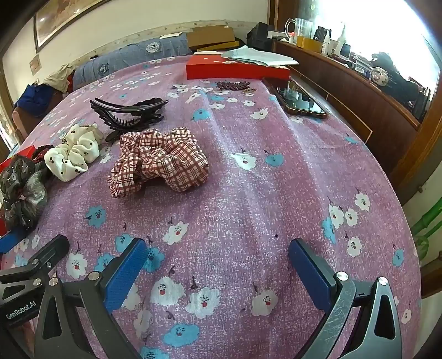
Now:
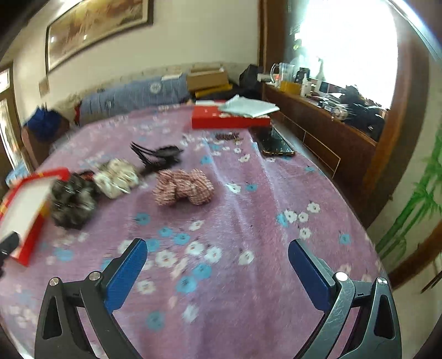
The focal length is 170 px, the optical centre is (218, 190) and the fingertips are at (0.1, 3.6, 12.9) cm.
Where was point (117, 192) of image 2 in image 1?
[70, 172]
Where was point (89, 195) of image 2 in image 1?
[38, 182]
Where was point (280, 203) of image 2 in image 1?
[322, 191]
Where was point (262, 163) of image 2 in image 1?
[287, 122]
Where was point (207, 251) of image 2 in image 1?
[192, 297]
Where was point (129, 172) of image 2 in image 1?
[87, 140]
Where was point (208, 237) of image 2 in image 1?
[196, 261]
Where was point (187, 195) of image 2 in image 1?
[159, 176]
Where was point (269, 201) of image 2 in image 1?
[305, 187]
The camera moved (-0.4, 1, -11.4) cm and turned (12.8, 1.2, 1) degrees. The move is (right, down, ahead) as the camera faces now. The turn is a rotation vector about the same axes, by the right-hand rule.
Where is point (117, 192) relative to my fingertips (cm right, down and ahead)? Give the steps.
Same point in image 1: (70, 172)
Lens distortion: too large to triangulate
Estimated depth ≈ 25.1 cm
Right of the camera ≈ -17.1 cm
Down from the camera ≈ 0.3 cm
From the fingertips = (right, down, depth) - fingertips = (-17.1, 0.3, 25.1) - (0.1, 3.6, 12.9) = (-17.2, -3.3, 12.2) cm
Between the fingers? no
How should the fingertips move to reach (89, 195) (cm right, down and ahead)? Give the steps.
Same point in image 1: (38, 182)
Lens distortion: too large to triangulate
Estimated depth ≈ 22.2 cm
Right of the camera ≈ -21.4 cm
Down from the camera ≈ 0.9 cm
From the fingertips = (right, down, depth) - fingertips = (-21.4, 0.9, 22.2) - (0.1, 3.6, 12.9) = (-21.5, -2.7, 9.3) cm
Between the fingers? no
